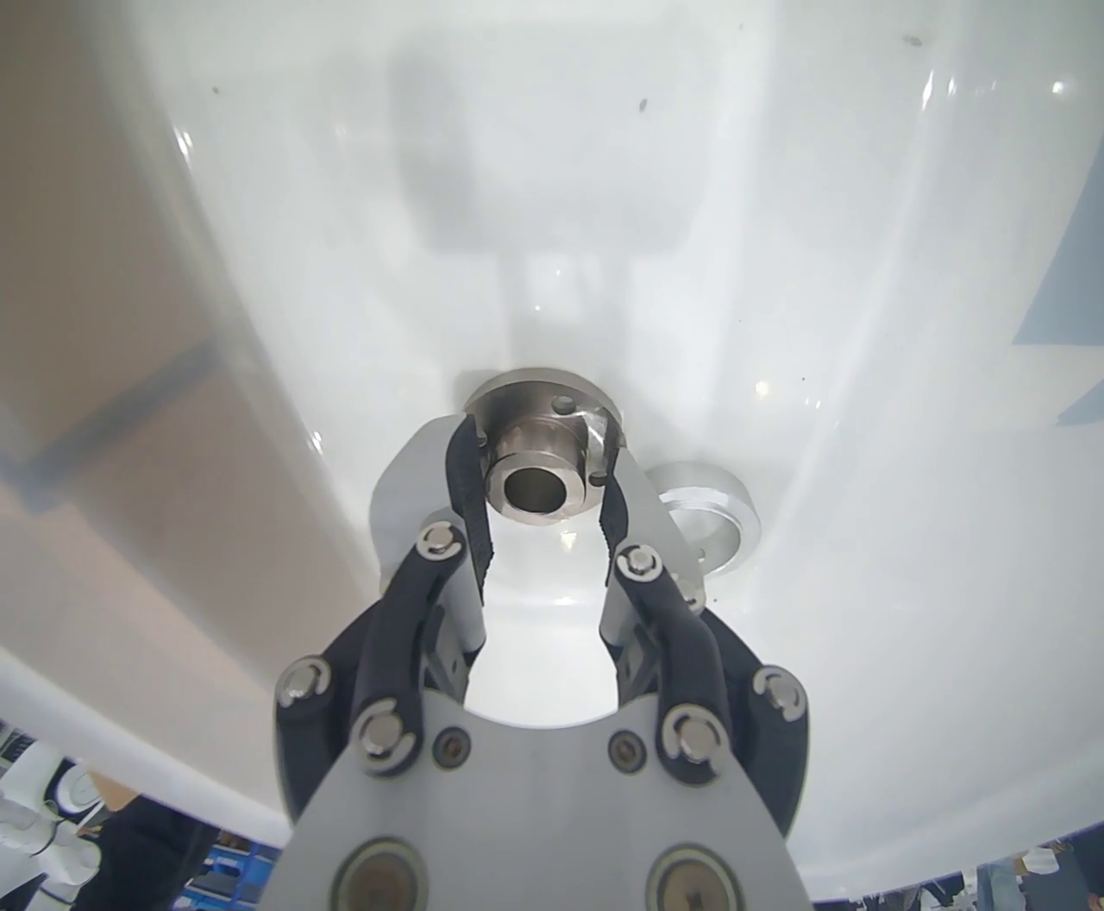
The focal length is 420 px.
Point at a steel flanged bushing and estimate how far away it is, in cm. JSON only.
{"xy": [536, 480], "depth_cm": 12.4}
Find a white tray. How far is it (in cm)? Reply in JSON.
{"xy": [777, 216], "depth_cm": 9.3}
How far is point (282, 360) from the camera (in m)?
0.124
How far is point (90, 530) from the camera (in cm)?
8.2
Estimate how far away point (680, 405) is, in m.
0.125
